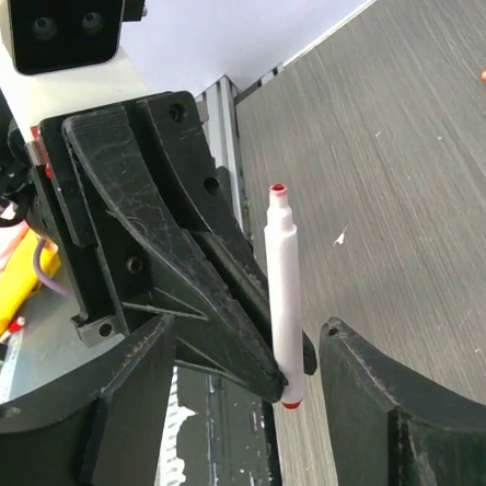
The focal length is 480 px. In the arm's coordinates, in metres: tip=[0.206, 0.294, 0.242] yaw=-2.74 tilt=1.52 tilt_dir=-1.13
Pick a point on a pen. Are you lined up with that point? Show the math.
Pen: pixel (280, 230)
Spot straight below the gripper: (267, 341)
Error right in the picture ≈ 0.028 m
Error up in the picture ≈ 0.010 m
Picture right, in the arm's axes = (cos(yaw), sin(yaw)) = (cos(-2.74), sin(-2.74)) = (-0.920, -0.391)
Picture up, in the arm's axes = (-sin(yaw), cos(yaw)) = (0.391, -0.920)
Move = error right × picture right + error up × picture up = 0.028 × (-0.920, -0.391) + 0.010 × (0.391, -0.920) = (-0.022, -0.020) m
New position = tip + move = (0.206, 0.294) + (-0.022, -0.020) = (0.184, 0.274) m
Distance to move = √((-0.022)² + (-0.020)²) = 0.030 m
Lined up (within 0.02 m)? 0.030 ≥ 0.02, so no
